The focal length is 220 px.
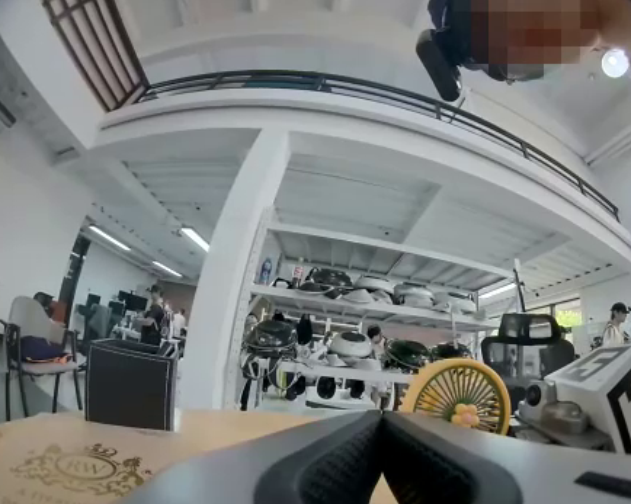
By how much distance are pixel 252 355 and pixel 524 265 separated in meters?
4.012

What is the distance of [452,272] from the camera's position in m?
1.563

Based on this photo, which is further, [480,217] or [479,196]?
[480,217]

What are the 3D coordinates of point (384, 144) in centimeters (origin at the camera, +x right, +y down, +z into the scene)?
(50.1, -87.1, 165.5)

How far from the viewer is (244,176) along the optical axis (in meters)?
1.566

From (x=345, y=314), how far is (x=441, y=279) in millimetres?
1011

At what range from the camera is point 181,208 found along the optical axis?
11.983 ft

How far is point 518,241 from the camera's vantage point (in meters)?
2.332

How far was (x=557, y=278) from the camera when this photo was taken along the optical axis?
269.7 centimetres

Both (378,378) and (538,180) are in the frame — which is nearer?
(378,378)

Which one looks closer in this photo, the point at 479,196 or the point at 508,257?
the point at 479,196

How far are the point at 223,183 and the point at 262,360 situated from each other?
97.51 inches

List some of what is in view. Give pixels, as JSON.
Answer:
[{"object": "fan", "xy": [457, 397]}]

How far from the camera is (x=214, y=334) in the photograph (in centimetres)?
115.6

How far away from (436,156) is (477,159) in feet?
1.448

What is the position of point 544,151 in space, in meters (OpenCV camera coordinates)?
(3.522, -1.941, 2.339)

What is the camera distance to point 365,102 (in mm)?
1745

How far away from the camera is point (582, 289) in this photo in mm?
2216
